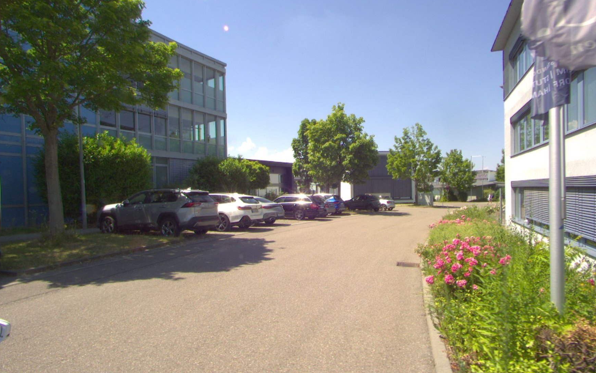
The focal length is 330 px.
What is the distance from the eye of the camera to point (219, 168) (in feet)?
74.0

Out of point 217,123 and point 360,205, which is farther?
point 360,205

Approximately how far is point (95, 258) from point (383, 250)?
24.3 feet

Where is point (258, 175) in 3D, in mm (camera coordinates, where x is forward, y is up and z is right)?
(31553, 980, -3650)

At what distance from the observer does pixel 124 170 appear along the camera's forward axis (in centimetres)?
1574

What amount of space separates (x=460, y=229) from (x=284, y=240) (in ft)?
18.7

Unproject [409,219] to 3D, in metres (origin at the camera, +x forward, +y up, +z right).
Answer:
(22.99, -2.22, 7.75)

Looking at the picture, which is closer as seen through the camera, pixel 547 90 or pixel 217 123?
pixel 547 90

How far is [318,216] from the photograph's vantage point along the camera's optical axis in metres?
19.7

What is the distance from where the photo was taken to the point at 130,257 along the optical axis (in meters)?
8.09

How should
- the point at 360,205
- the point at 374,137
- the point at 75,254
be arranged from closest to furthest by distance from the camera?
the point at 75,254, the point at 374,137, the point at 360,205

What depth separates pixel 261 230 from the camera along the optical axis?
47.4 ft

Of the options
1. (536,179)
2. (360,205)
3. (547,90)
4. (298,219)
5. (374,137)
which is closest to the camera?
(547,90)

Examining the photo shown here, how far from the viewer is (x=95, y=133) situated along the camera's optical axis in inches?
755

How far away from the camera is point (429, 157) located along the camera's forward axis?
1556 inches

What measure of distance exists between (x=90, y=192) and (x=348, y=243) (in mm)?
11094

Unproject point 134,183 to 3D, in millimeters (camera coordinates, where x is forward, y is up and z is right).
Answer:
(16176, 145, -7742)

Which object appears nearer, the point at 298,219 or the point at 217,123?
the point at 298,219

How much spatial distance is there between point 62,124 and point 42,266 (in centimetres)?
427

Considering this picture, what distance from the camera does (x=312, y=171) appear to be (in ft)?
91.6

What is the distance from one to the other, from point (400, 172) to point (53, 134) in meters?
36.3

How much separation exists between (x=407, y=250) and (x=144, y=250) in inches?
290

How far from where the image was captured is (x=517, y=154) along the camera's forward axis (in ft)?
56.5
